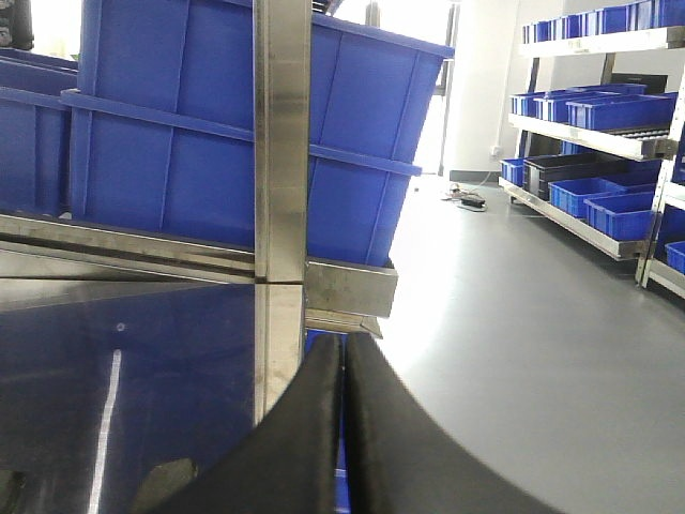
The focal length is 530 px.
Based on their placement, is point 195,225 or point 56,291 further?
point 195,225

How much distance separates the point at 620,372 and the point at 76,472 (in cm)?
232.2

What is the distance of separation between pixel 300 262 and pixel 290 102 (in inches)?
7.77

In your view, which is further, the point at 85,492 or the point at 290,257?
the point at 290,257

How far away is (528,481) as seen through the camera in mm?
1609

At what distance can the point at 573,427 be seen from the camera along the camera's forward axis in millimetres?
1862

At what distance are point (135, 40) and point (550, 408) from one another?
1.865m

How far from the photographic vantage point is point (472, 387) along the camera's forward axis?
6.814 ft

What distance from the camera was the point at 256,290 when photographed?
0.642 meters

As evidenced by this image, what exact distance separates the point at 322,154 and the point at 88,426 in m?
0.441

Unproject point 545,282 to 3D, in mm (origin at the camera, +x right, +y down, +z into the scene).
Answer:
(1189, 242, 3120)

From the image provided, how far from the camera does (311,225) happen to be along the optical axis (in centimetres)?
76.0

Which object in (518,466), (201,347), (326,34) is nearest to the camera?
(201,347)

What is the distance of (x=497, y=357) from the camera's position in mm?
2299

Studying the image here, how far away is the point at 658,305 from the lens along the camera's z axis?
9.360 ft

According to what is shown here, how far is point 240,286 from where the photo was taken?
654 millimetres

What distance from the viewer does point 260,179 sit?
638 millimetres

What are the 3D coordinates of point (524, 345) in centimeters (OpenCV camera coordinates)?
(82.5, 47.3, 240.7)

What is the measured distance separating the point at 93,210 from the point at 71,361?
313 millimetres

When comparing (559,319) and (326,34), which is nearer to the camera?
(326,34)

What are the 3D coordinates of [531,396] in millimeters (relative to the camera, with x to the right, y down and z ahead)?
(720, 594, 2033)

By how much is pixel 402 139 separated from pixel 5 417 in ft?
1.800

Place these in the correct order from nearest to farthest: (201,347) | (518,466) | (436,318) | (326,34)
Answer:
(201,347)
(326,34)
(518,466)
(436,318)
